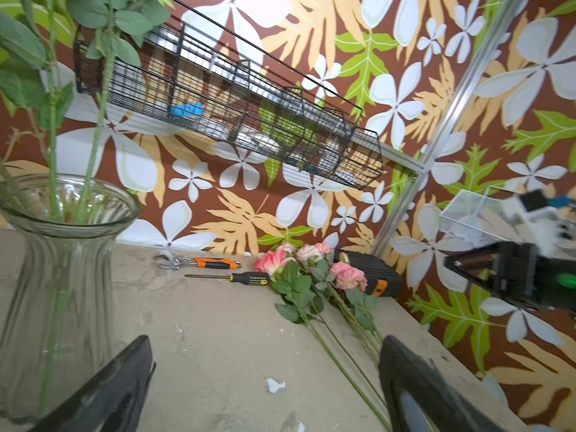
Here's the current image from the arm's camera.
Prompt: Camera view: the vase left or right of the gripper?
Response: Left

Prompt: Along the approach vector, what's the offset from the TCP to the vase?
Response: 0.082 m

